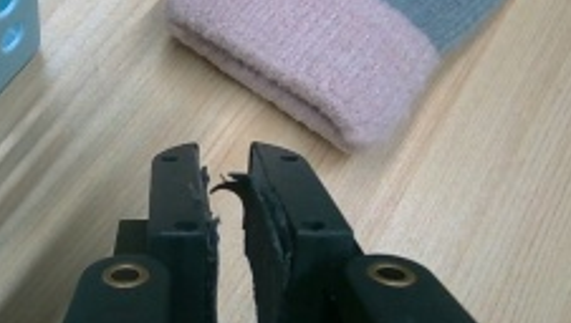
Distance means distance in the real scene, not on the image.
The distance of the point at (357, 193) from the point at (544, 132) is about eight centimetres.
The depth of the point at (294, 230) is eight centimetres.
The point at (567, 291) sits nineteen centimetres from the camera.
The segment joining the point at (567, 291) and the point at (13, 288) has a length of seventeen centimetres.
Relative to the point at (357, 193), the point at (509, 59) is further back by four centimetres.
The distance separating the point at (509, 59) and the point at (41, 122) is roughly seventeen centimetres.
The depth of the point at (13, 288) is thirteen centimetres.
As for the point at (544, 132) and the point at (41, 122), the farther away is the point at (544, 132).
